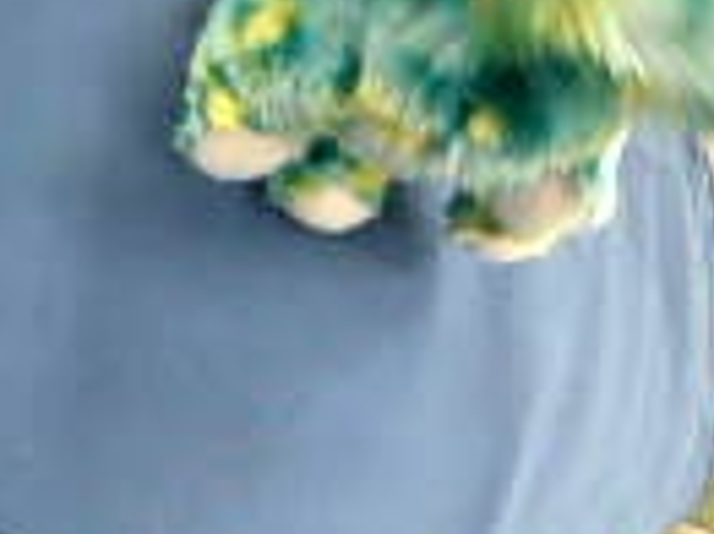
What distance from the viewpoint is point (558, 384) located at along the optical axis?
0.447ft

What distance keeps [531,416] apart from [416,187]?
0.267 ft

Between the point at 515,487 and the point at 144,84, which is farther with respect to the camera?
the point at 515,487

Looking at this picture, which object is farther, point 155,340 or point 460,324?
point 460,324

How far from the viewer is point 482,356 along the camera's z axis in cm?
11.4

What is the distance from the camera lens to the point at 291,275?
84mm

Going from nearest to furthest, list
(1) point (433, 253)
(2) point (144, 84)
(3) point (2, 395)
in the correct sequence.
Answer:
(3) point (2, 395) < (2) point (144, 84) < (1) point (433, 253)

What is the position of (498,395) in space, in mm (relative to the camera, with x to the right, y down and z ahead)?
(43, 36, 118)

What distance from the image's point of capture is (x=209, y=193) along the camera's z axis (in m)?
0.077

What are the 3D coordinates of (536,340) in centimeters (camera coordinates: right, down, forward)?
(5.8, 2.1, 12.9)

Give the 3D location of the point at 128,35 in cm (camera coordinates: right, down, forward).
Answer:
(-4.2, -5.0, 7.1)

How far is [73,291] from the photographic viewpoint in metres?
0.060

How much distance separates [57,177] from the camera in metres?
0.061

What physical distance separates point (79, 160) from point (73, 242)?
0.050 ft

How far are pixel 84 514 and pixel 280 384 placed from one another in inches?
1.93

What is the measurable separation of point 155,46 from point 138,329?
0.190ft

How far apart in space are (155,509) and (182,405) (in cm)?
2.4

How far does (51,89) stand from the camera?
6.2 centimetres

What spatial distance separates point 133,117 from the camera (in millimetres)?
70

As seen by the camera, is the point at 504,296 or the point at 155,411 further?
the point at 504,296

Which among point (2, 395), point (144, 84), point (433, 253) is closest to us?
point (2, 395)

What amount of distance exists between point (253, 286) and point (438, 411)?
0.197 ft

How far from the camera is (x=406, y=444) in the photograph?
9.9 cm
